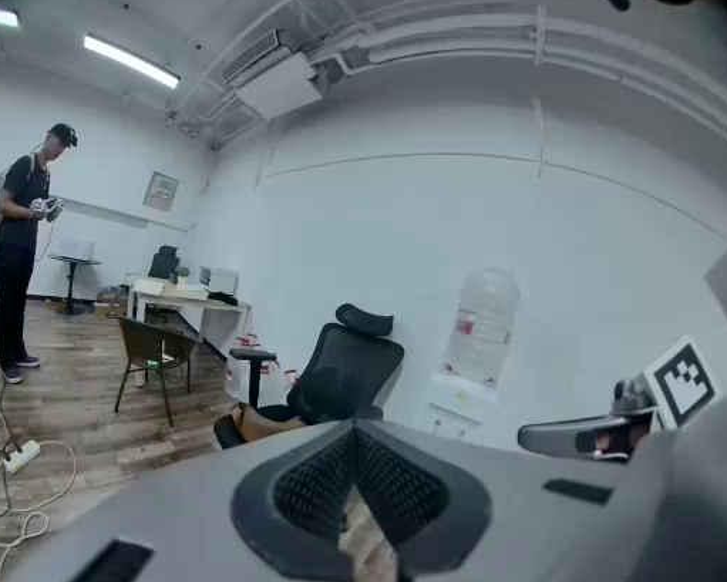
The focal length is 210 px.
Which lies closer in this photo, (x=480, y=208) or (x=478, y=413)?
(x=478, y=413)

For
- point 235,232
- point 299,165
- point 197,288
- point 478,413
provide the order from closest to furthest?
point 478,413 → point 197,288 → point 299,165 → point 235,232

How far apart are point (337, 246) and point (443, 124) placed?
1176 mm

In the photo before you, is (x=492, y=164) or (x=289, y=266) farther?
(x=289, y=266)

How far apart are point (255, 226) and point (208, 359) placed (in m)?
1.57

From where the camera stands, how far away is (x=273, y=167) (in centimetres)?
213.1

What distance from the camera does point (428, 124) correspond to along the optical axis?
53.24 inches

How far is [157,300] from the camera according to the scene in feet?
3.88

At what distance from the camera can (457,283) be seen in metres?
1.12

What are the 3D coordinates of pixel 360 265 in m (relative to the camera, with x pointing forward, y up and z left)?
(1.416, 0.171, 0.018)

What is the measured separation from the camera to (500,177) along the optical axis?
1088 mm

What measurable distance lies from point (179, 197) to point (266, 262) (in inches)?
108.43

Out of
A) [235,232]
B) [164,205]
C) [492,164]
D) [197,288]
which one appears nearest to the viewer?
[492,164]

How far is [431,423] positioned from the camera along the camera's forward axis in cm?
82.6

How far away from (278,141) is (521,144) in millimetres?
2468

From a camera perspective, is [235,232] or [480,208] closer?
[480,208]

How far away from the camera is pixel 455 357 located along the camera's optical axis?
915 millimetres

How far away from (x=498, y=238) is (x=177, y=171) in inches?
176.82

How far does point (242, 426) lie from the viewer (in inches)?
24.64

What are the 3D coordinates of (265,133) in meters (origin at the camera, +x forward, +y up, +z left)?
(2.432, 2.192, 1.293)

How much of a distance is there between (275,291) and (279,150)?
66.74 inches

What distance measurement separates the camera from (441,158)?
127.1cm

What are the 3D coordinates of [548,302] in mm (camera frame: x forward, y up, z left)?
(892, -38, -924)
